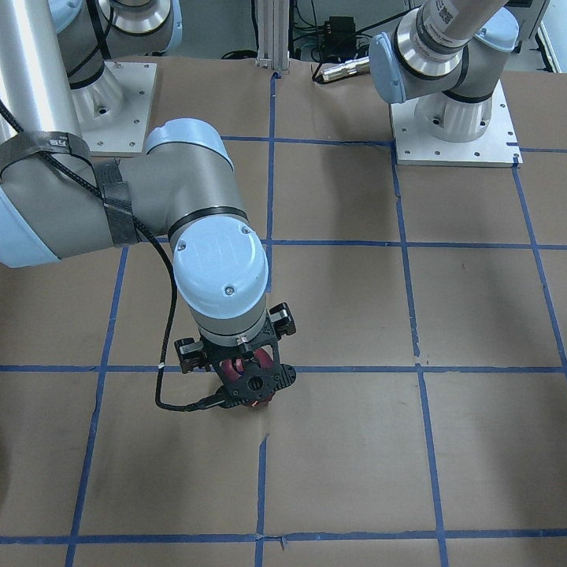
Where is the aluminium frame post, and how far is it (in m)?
(272, 44), 1.145 m
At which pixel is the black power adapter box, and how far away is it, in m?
(336, 38), 2.239 m
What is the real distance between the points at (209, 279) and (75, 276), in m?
0.577
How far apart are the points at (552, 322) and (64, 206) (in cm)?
76.9
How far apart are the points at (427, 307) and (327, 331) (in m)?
0.175
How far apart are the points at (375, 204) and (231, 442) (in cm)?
50.6
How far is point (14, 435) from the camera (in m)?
0.783
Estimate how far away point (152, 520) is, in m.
0.738
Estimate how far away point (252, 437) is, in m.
0.798
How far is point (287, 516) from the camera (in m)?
0.747
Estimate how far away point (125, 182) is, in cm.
47.9
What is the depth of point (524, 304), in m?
0.937
